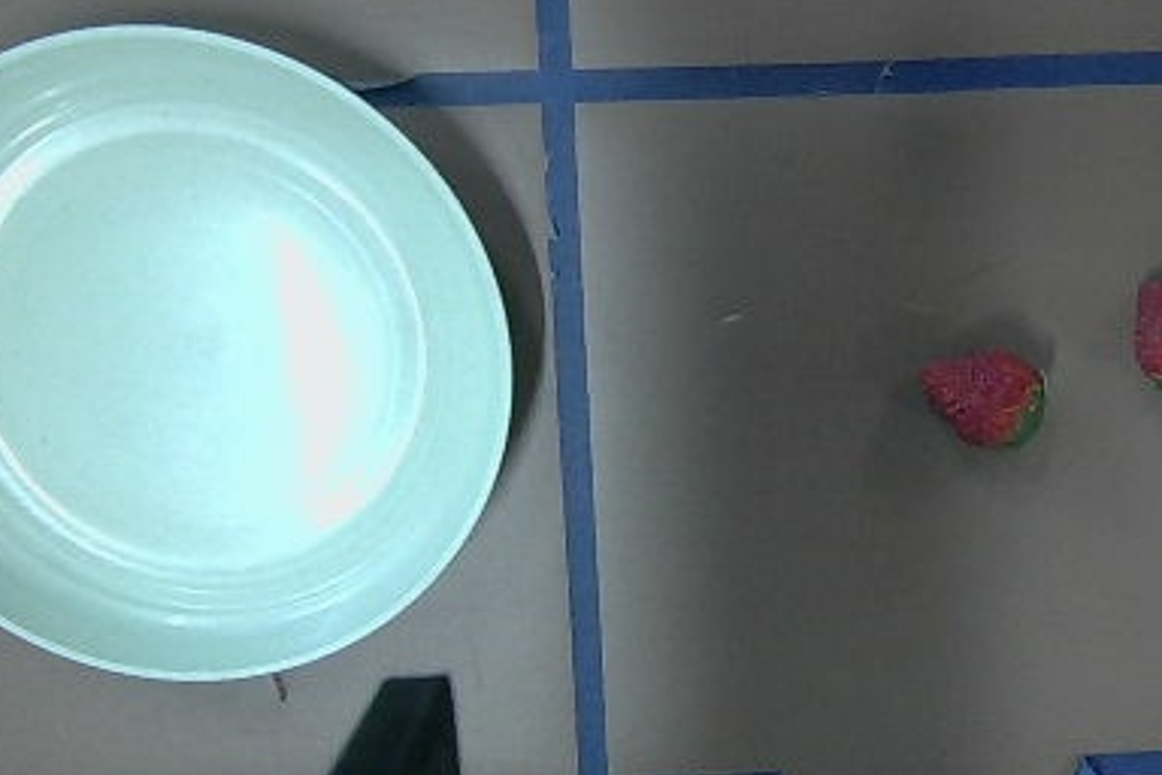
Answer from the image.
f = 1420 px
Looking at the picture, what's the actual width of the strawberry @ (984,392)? Close to 3.2cm.
